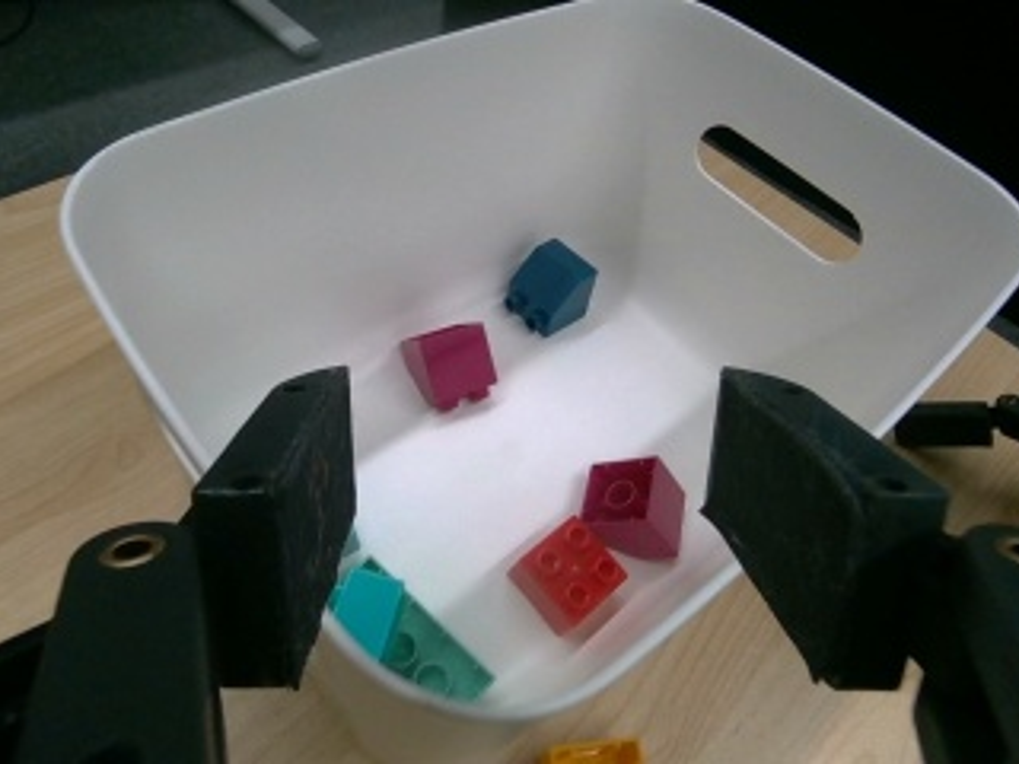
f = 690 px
Operator: Which vertical edge of the frame is the closest one to the white bin located at (x=307, y=224), right or left?
A) right
B) left
Robot: B
Operator: Suppose the robot wants the white bin located at (x=307, y=224) to leave its view as fast as possible. Should it rotate the camera right or left?
A) right
B) left
Robot: A
